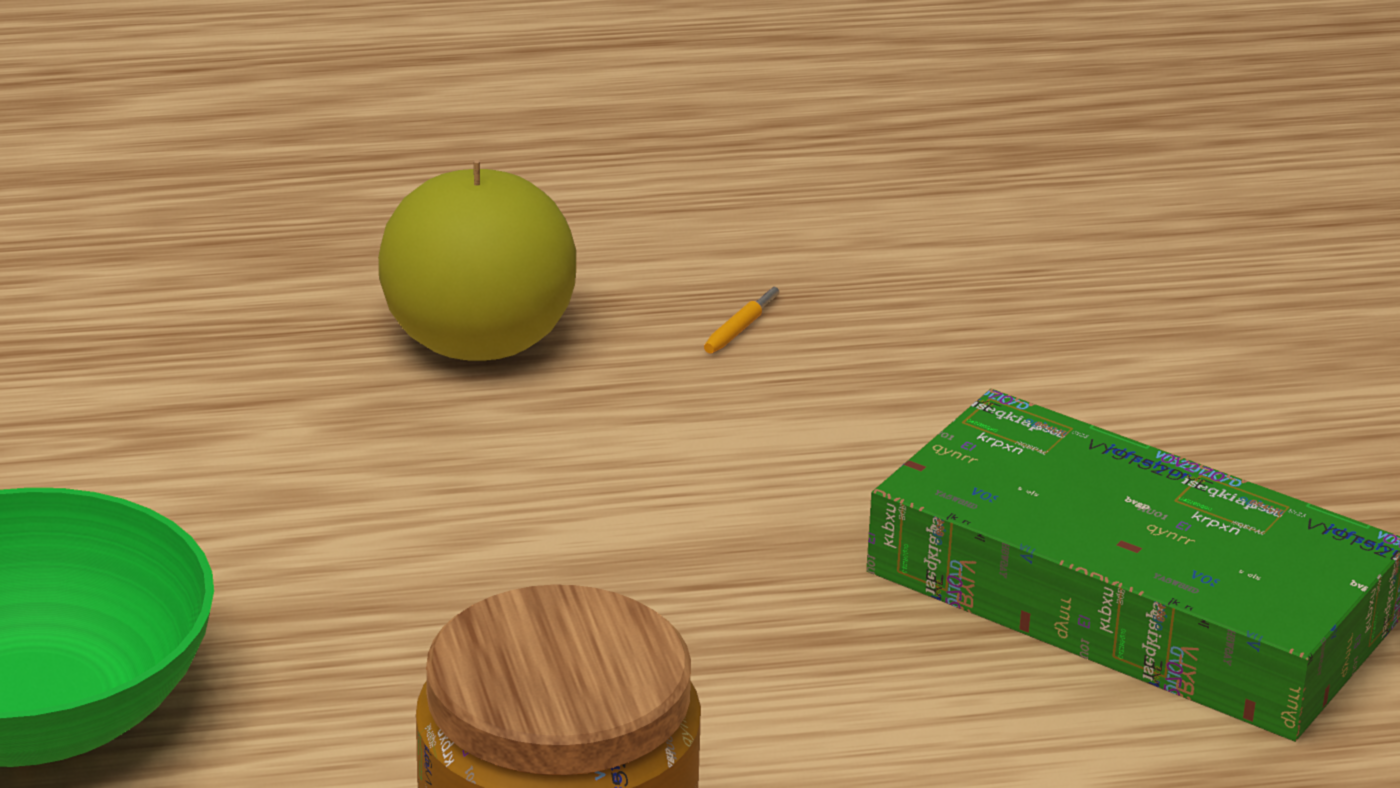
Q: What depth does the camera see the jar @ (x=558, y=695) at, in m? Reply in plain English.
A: The depth of the jar @ (x=558, y=695) is 1.03 m.
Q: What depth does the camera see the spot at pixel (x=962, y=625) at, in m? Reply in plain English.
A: The depth of the spot at pixel (x=962, y=625) is 1.23 m.
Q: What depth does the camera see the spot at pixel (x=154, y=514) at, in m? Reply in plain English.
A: The depth of the spot at pixel (x=154, y=514) is 1.20 m.
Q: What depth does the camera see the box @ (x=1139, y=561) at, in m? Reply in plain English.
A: The depth of the box @ (x=1139, y=561) is 1.20 m.
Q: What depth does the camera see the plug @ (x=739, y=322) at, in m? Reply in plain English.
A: The depth of the plug @ (x=739, y=322) is 1.39 m.
